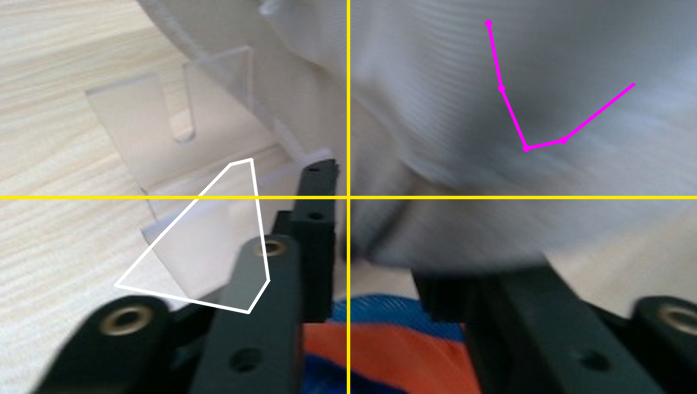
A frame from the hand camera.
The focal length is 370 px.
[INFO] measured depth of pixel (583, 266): 0.196 metres.
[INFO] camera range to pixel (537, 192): 0.063 metres.
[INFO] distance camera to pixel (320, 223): 0.080 metres.
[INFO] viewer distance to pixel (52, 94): 0.211 metres.
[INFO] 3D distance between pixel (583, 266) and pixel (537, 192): 0.166 metres.
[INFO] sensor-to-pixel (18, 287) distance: 0.154 metres.
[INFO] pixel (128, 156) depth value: 0.160 metres.
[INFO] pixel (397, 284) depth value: 0.176 metres.
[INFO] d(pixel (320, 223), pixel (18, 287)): 0.155 metres.
